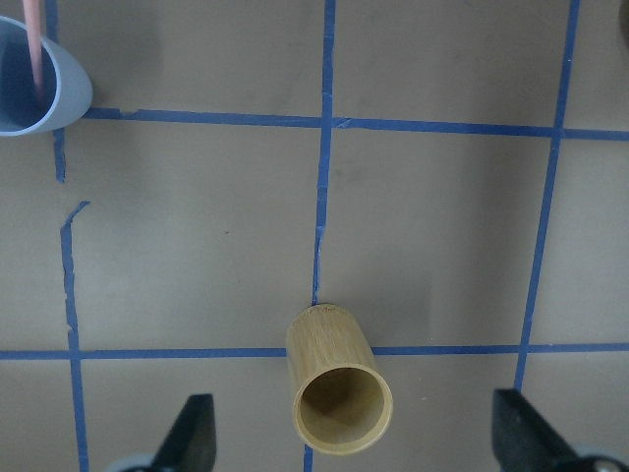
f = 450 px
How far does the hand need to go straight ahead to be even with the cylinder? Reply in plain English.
Still 10.3 inches.
